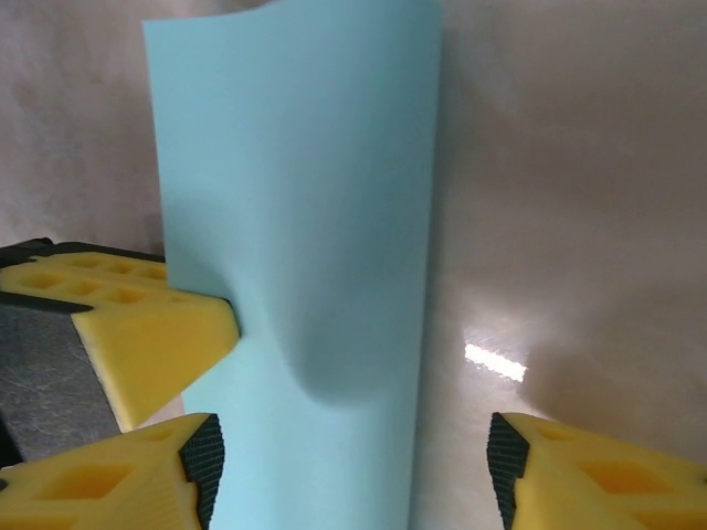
Which one is less deep in the scene, the spot at pixel (x=360, y=384) or the spot at pixel (x=63, y=73)? Answer in a sentence.
Answer: The spot at pixel (x=360, y=384) sits closer.
How far from the camera would you say the spot at pixel (x=315, y=22) is in centimeters? No need to be exact. Tell me briefly.
Answer: Roughly 9 cm from the viewpoint.
For this image, determine the depth of the raised paper located at (x=310, y=221). (in centimeters) No need to be exact. Answer in a sentence.
Answer: It's roughly 10 cm from the lens.
So how much further back is the spot at pixel (x=149, y=239) than the spot at pixel (x=196, y=346), then in centimeters? No need to be exact. Answer in a sentence.
Answer: It's 6 cm deeper.
The spot at pixel (x=331, y=82) is less than 4 cm from camera, true?
Answer: no
Tell me how far into the scene the spot at pixel (x=289, y=40) sits, measured from the camera. (in centimeters) No need to be exact. Answer in a sentence.
Answer: The depth is 9 cm.
how far the spot at pixel (x=196, y=346) from the raised paper located at (x=310, y=221)
(in centimeters) No need to be exact. Tell me briefly.
Answer: ~5 cm
